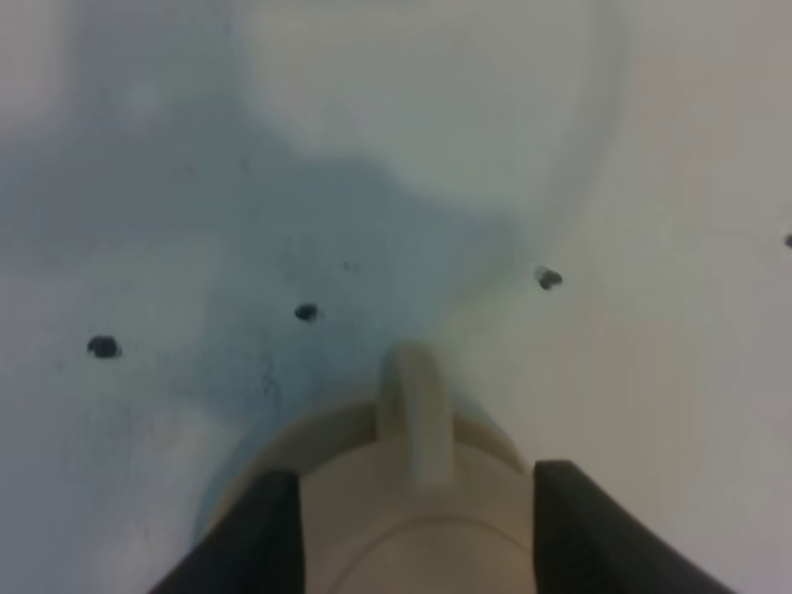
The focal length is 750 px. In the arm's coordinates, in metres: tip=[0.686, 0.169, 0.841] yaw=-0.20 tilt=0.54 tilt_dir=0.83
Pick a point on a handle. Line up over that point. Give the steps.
Handle: at (413, 405)
Where the gripper would land: (314, 426)
Offset right in the image ≈ 0.017 m
Offset up in the image ≈ 0.008 m
Image right, in the arm's axes = (cos(yaw), sin(yaw)) = (cos(-0.20), sin(-0.20)) = (0.980, -0.199)
Image up, in the arm's axes = (-sin(yaw), cos(yaw)) = (0.199, 0.980)
Move = offset right * image right + offset up * image up = 0.017 * (0.980, -0.199) + 0.008 * (0.199, 0.980) = (0.018, 0.004) m
Target = tip + move = (0.686, 0.169) + (0.018, 0.004) = (0.704, 0.173) m
Length of the move = sqrt(0.018^2 + 0.004^2) = 0.018 m
Lined up before the move (within 0.02 m)? 0.018 < 0.02, so yes
